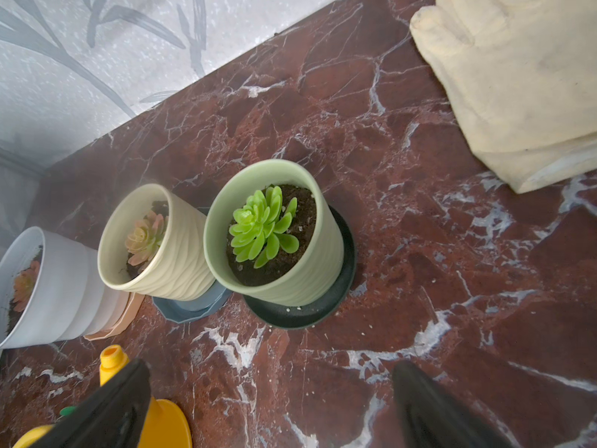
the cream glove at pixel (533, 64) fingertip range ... 33cm.
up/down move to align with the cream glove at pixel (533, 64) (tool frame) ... Up 11cm.
